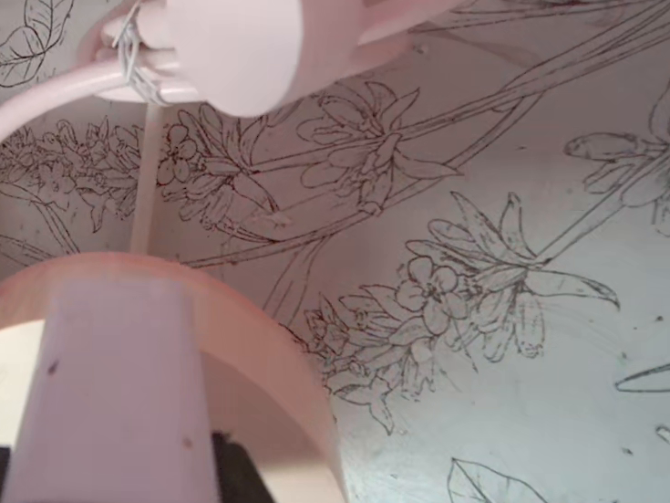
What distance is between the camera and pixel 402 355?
0.232m

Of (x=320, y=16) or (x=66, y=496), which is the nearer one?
(x=66, y=496)

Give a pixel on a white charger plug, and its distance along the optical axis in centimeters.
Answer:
(116, 401), 8.8 centimeters

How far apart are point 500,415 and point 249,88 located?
13.2cm

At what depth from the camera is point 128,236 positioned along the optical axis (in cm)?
25.1

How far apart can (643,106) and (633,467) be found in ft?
0.305

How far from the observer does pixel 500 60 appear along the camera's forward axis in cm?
21.7

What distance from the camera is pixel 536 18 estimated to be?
0.700 ft

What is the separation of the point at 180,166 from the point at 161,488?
180 millimetres

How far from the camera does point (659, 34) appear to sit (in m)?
0.209

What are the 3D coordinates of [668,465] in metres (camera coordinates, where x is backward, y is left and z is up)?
(-0.220, -0.081, -0.050)

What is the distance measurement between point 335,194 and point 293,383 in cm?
9.9

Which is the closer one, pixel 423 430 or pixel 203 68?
pixel 203 68

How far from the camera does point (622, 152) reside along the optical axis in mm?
214

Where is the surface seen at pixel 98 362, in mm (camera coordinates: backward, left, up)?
(-94, 36, -17)

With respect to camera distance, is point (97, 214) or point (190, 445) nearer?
point (190, 445)

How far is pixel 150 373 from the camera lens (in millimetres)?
95

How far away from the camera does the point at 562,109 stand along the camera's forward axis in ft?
0.706
